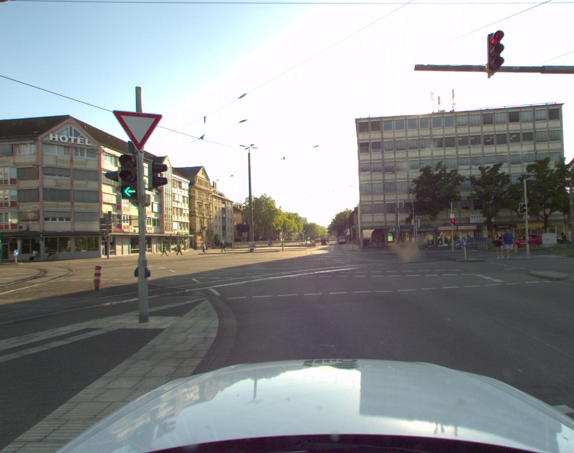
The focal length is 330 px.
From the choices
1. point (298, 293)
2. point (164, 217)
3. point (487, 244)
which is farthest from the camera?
point (164, 217)

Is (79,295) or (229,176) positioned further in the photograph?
(229,176)

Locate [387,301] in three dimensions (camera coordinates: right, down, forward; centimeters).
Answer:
(249, 179, 774)

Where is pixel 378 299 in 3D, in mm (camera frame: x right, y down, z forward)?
(2288, 1791, 7890)

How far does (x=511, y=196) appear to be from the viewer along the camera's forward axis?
43.7 m

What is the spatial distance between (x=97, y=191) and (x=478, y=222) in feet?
179

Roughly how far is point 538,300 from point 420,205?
39446 millimetres

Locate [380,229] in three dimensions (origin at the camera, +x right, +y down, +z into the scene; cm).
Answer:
(1551, 45, 5231)

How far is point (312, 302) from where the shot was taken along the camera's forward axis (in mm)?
7880

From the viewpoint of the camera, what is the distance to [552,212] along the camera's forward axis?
36.8 metres

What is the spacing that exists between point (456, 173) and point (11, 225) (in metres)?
59.4

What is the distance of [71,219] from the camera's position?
50.2m

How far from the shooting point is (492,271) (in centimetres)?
1232

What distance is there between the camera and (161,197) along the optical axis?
6920 centimetres

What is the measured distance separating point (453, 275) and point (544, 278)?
9.49 feet

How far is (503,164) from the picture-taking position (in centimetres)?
3865

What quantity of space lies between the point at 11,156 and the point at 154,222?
23976 millimetres

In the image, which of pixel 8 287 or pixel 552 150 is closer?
pixel 8 287

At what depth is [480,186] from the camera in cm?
4013

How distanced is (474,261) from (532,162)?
38575mm

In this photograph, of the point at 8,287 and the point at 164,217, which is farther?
the point at 164,217

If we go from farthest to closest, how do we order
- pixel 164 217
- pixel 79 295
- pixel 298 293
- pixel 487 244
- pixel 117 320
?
pixel 164 217, pixel 487 244, pixel 79 295, pixel 298 293, pixel 117 320

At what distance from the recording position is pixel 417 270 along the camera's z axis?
1411 centimetres
